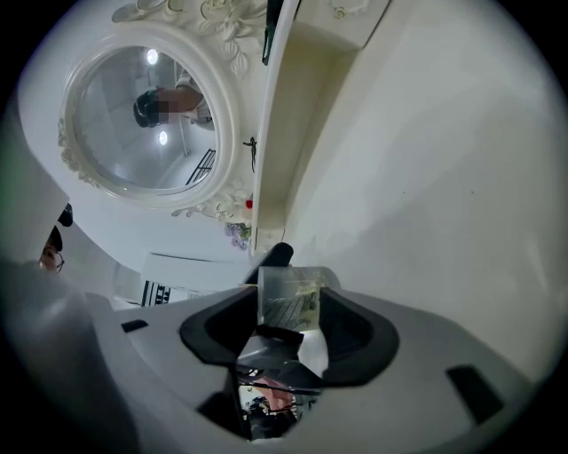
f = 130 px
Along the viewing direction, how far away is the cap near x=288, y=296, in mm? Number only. 95
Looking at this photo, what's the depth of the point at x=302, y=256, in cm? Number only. 23.8
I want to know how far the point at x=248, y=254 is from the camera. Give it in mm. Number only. 936
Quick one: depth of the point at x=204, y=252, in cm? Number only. 89.6
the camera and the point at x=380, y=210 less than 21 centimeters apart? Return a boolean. True
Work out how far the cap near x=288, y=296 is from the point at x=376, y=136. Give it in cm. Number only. 14.1
